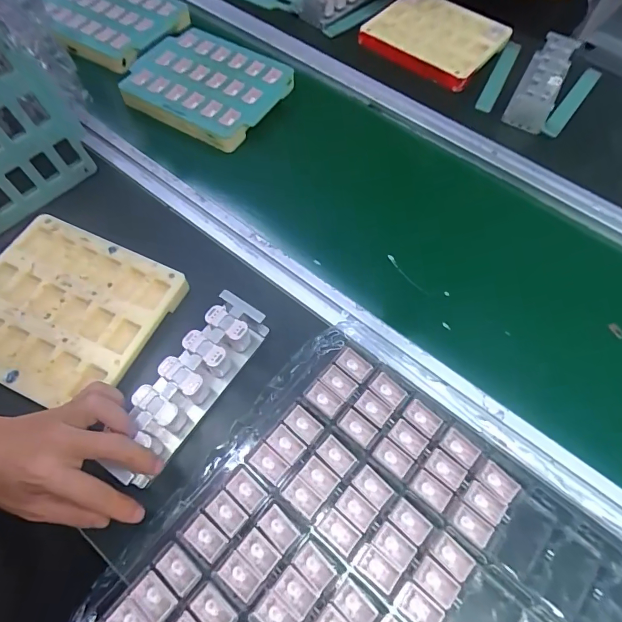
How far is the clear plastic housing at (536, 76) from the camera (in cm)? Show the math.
Endpoints: (566, 36), (519, 128)
Physical size ≈ 16.2 cm
Apparent size = √((566 − 519)² + (128 − 36)²) = 103 px
Focal length ≈ 400 px
Distance from the camera = focal length × physical size / apparent size = 400 × 16.2 / 103 = 62.9 cm
